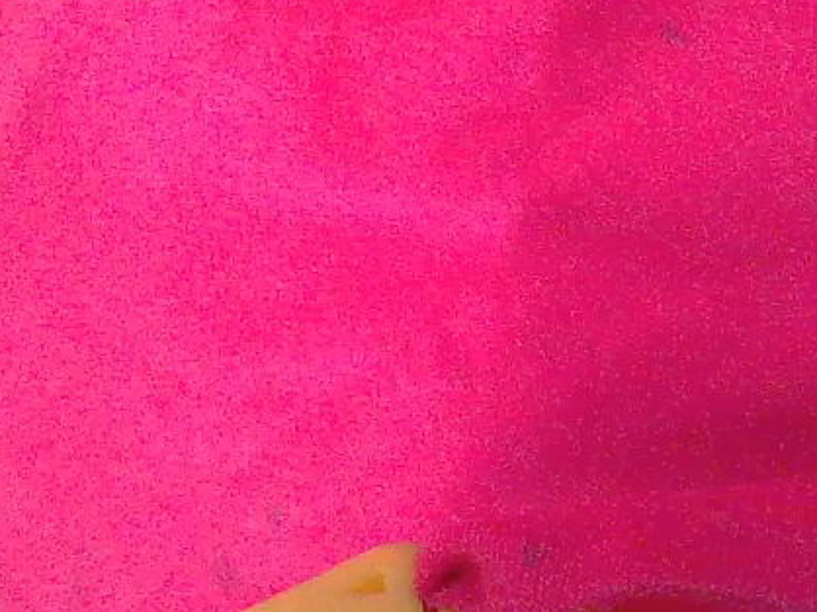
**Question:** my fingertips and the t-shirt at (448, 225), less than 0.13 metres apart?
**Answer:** yes

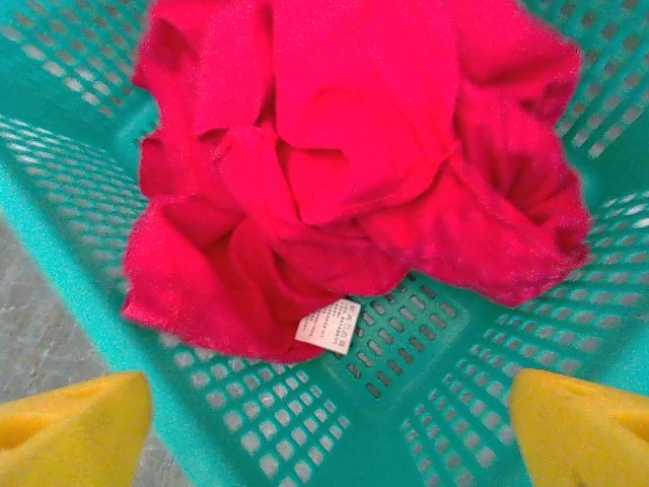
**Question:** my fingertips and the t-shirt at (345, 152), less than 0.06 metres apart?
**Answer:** no

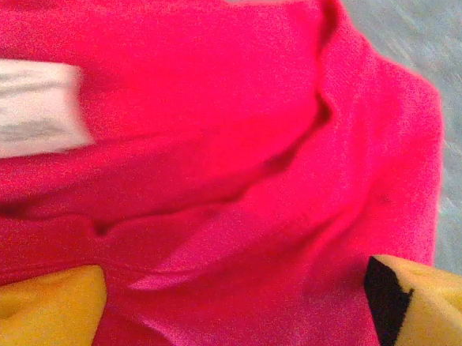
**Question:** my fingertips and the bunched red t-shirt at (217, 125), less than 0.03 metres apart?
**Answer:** no

